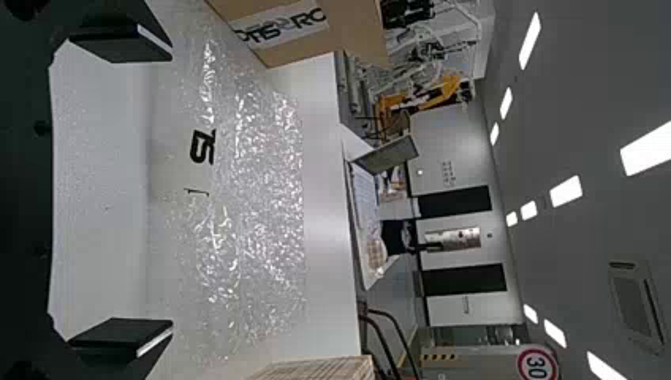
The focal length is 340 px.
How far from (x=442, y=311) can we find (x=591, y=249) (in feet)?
21.430

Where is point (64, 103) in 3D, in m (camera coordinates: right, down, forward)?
(-0.157, -0.048, 0.193)

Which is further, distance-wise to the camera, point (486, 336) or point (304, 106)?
point (486, 336)

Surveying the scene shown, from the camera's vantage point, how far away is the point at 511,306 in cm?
953.0

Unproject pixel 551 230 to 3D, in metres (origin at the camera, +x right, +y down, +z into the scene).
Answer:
(3.591, 0.716, 5.823)

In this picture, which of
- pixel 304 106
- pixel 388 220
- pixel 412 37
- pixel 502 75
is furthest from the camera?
pixel 502 75

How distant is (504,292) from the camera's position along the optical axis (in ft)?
31.656

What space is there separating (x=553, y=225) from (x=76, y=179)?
263.13 inches

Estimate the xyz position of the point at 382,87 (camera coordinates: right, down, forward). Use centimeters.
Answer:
(68.0, -165.7, 565.9)

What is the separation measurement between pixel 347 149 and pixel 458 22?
6006 mm

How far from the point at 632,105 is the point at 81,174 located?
398.9cm

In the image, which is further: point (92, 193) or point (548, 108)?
point (548, 108)

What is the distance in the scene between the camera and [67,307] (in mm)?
176

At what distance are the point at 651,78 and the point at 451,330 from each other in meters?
8.863

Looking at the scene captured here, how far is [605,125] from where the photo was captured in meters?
3.520

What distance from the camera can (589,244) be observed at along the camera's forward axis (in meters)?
4.328

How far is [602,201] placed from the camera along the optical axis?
384.0 cm

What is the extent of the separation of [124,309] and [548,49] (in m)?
5.777

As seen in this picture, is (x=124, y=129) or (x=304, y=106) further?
(x=304, y=106)

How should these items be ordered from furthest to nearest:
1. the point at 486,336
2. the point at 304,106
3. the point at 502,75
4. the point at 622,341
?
the point at 486,336, the point at 502,75, the point at 622,341, the point at 304,106

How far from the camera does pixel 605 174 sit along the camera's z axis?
366.7 centimetres

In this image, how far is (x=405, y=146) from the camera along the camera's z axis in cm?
129.6

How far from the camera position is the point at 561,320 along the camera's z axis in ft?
19.739
